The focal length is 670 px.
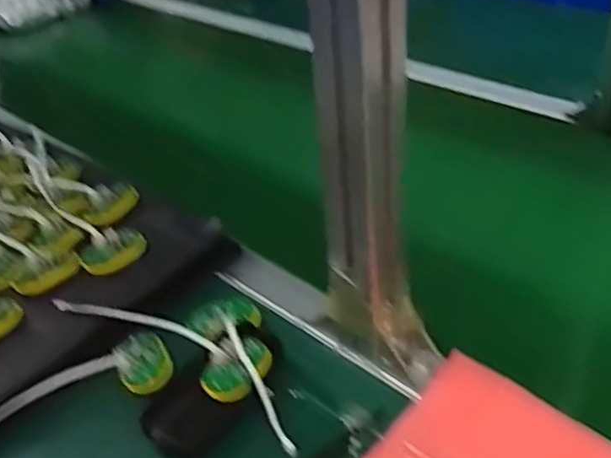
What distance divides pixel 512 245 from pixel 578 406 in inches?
9.64

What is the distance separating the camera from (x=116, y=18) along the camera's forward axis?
1.127 meters

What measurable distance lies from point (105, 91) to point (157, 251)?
685 millimetres

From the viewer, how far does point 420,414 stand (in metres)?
0.455

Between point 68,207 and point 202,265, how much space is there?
162 millimetres

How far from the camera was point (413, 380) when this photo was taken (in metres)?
0.495

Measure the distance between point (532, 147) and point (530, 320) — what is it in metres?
0.250

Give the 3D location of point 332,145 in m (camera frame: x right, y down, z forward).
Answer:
(0.017, -0.052, 0.412)

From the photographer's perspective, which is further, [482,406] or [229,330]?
[229,330]

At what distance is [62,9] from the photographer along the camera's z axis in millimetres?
1279

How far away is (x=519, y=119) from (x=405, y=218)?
0.186 meters

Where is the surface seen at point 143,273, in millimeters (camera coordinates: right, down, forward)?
(-140, 38, 586)

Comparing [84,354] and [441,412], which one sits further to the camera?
[84,354]

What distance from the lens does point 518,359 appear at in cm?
94.4

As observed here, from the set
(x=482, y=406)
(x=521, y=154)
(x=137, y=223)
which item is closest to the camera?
(x=482, y=406)

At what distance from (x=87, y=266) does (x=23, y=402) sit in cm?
12.3

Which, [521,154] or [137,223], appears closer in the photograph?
[137,223]

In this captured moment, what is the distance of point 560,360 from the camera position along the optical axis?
0.934 metres

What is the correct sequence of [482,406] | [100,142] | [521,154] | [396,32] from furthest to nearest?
[100,142]
[521,154]
[482,406]
[396,32]

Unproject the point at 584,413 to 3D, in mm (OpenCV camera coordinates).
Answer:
(381, 251, 929)

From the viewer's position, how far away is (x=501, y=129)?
82.2 centimetres

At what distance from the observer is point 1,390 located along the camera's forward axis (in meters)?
0.484

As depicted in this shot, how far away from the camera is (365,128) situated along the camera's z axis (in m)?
0.391
